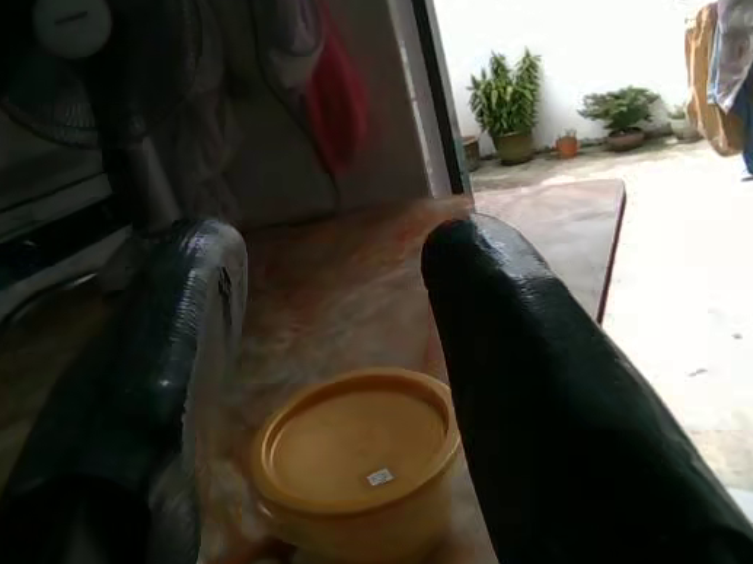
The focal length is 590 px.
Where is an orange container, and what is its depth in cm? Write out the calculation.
Position in the image: (359, 455)
Edge pixels: (249, 468), (452, 468)
Apparent size = 452 - 249 = 203 px
Real size ≈ 11.5 cm
Depth = focal length · real size / apparent size = 590 · 11.5 / 203 = 33.4 cm
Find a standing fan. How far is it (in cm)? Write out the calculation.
Position in the image: (98, 29)
Edge pixels: (16, 64), (193, 76)
Apparent size = √((193 - 16)² + (76 - 64)²) = 177 px
Real size ≈ 26.1 cm
Depth = focal length · real size / apparent size = 590 · 26.1 / 177 = 87.0 cm
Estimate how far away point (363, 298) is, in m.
0.65
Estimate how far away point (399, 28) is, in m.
1.00
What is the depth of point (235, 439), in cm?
47.6
